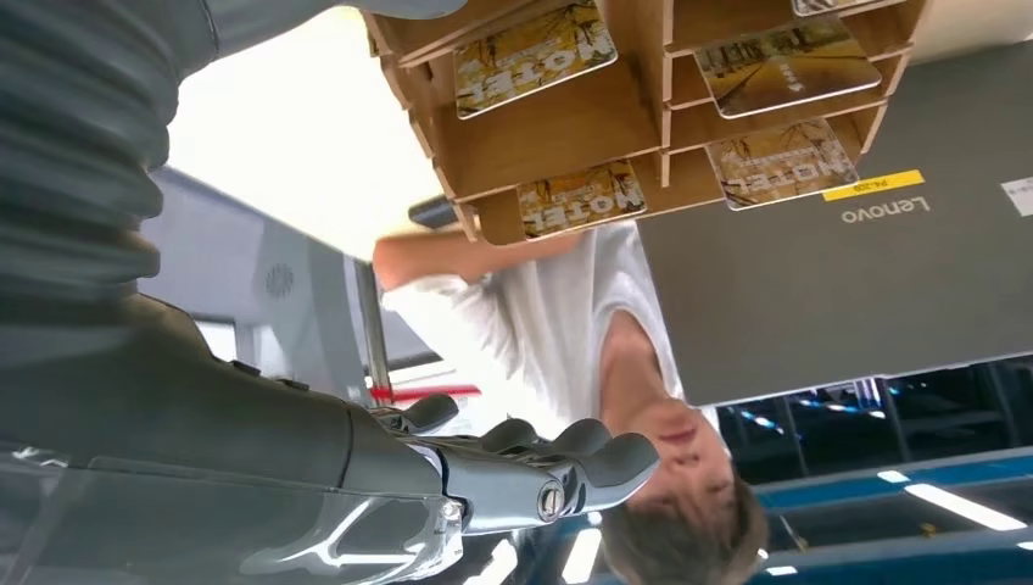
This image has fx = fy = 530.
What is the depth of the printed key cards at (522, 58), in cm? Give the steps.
True size ≈ 5.1 cm
Edges: (453, 85), (606, 27)
Apparent size = √((606 − 453)² + (85 − 27)²) = 164 px
Distance from the camera = focal length × true size ÷ apparent size = 530 × 5.1 ÷ 164 = 16.5 cm
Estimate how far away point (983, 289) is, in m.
0.348
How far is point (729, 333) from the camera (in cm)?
36.6
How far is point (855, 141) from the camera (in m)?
0.233
